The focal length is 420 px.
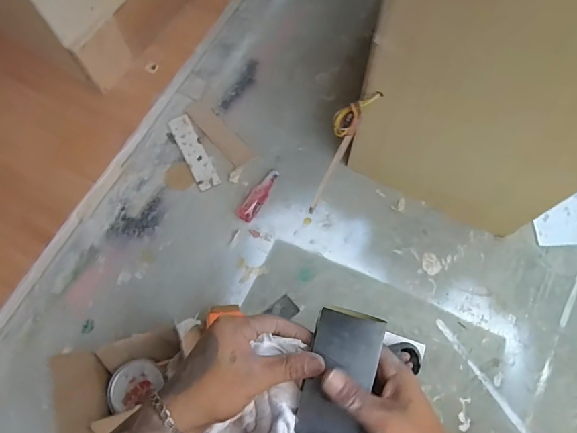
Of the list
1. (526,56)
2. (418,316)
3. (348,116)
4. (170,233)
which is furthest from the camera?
(170,233)

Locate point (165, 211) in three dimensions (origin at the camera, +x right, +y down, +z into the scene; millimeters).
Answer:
(-403, -13, 1417)

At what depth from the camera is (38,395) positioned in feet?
4.165

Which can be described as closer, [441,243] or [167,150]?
[441,243]

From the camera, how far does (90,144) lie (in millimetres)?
1479

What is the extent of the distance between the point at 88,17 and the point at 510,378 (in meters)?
1.650

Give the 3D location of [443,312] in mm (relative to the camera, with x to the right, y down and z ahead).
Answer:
(486, 301, 1264)

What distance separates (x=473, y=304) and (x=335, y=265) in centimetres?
45.1

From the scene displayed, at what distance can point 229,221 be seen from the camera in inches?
54.26

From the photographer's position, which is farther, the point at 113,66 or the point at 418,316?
the point at 113,66

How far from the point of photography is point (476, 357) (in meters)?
1.242

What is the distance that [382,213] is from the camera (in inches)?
54.23

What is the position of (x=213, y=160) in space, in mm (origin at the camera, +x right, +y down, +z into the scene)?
(-253, -188, 1459)

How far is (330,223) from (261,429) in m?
1.049

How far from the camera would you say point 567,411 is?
3.799 feet

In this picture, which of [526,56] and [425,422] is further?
[526,56]

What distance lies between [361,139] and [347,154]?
0.086m

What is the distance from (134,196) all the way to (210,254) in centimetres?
33.2

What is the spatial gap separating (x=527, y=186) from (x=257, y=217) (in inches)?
31.11

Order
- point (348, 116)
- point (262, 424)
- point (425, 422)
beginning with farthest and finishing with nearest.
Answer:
point (348, 116)
point (262, 424)
point (425, 422)

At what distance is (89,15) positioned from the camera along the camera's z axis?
1298mm

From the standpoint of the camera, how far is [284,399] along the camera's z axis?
13.97 inches

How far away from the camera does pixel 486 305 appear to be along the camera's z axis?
4.128 feet
